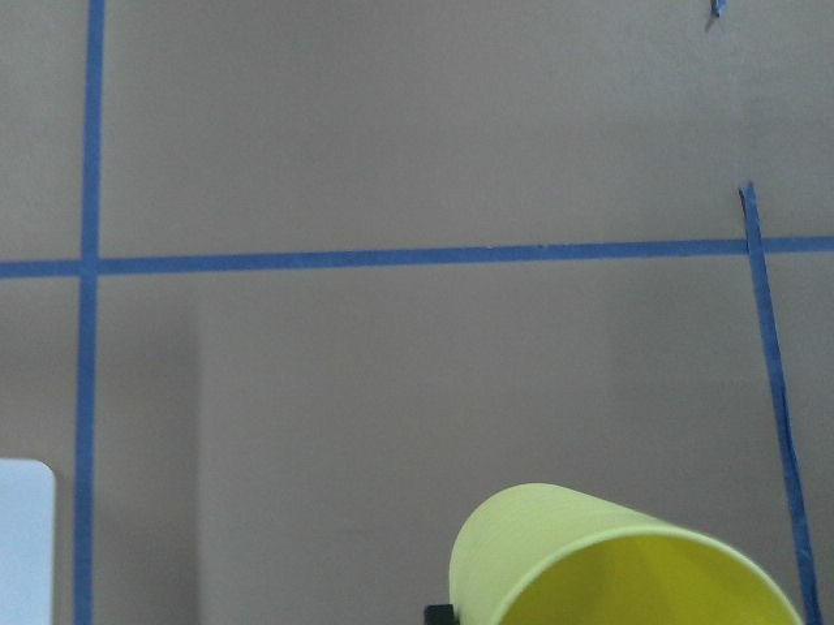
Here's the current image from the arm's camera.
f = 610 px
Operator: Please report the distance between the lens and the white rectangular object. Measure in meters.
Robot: about 0.33 m
